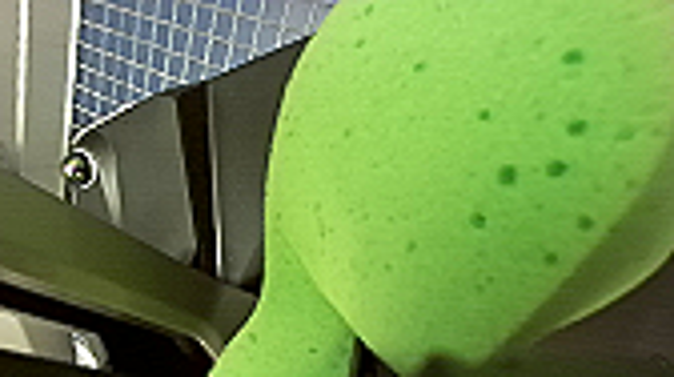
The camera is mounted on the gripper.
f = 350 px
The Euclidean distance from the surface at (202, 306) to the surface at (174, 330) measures 1.8 cm.
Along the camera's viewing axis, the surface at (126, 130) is 43.7 cm out.
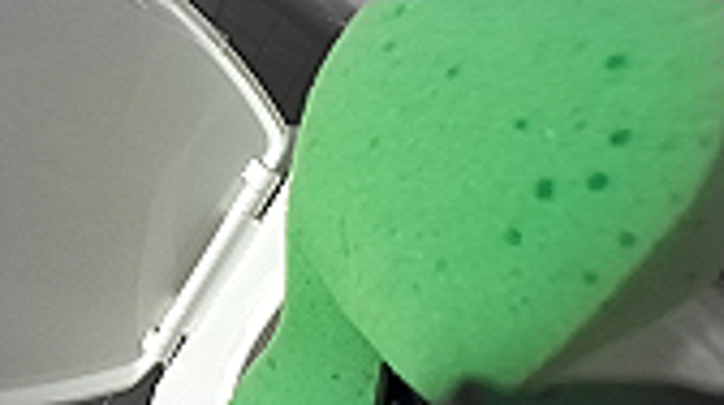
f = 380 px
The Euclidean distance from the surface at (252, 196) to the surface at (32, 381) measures 24.4 cm.
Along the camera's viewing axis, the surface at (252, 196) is 31.2 cm out.
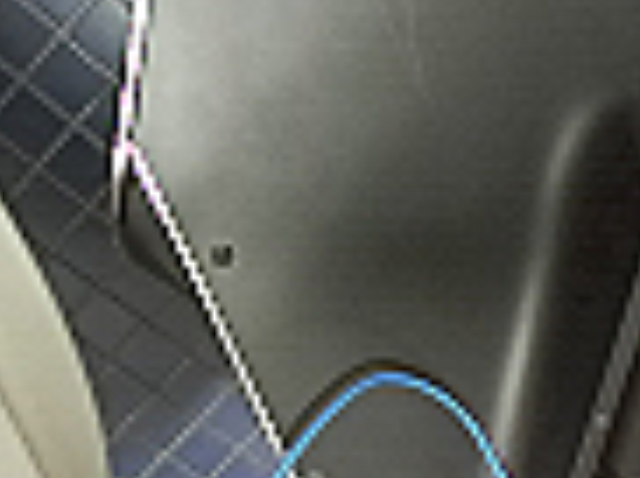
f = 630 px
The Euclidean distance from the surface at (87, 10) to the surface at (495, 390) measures 46.2 cm.
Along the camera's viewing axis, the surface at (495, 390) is 30.3 cm out.
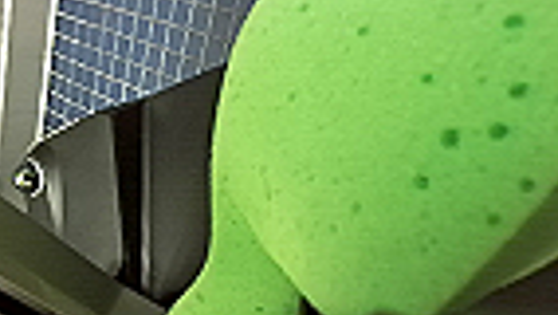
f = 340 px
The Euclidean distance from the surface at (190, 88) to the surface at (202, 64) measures 27.5 cm.
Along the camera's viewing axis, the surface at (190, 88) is 40.9 cm out.
